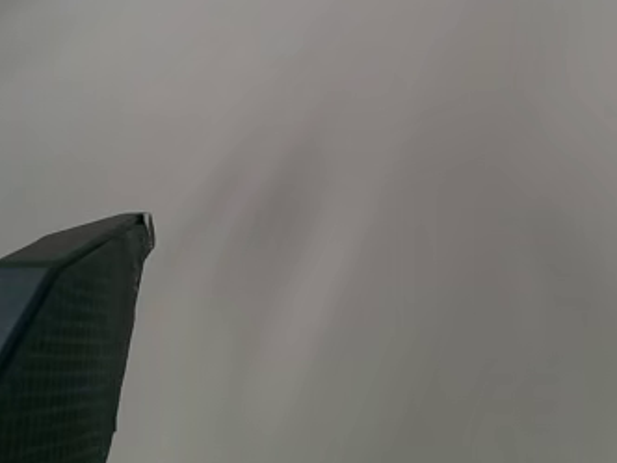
closest between the point at 0,320 and the point at 242,175: The point at 0,320
camera proximity the point at 275,283 vs the point at 305,101: The point at 275,283
foreground pick, the point at 82,369 vs the point at 275,344: The point at 82,369
lens-to-point at 47,450 distance: 7.1 cm
distance from the point at 275,344 to the point at 82,369: 10.7 cm
point-to-point distance the point at 305,101–the point at 242,175: 3.8 cm
